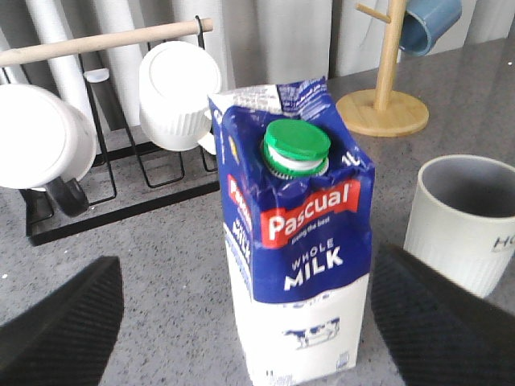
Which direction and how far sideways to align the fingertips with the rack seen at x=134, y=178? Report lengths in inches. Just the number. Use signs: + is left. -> 5.7
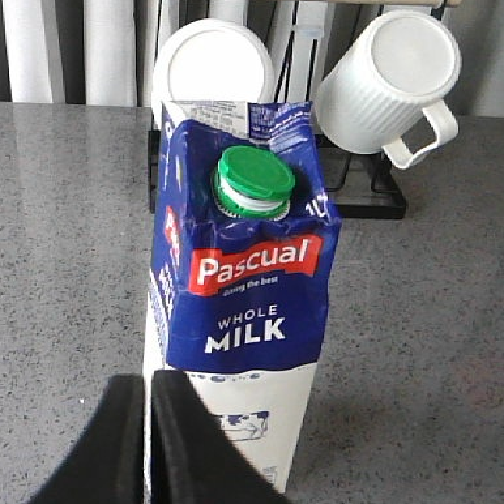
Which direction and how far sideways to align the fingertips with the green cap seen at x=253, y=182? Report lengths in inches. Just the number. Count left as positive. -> -1.4
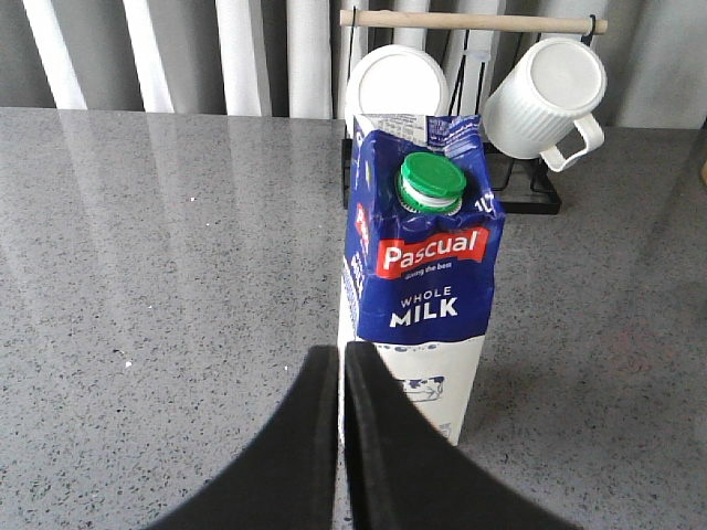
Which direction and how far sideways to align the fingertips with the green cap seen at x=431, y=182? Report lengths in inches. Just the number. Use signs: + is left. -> -1.4
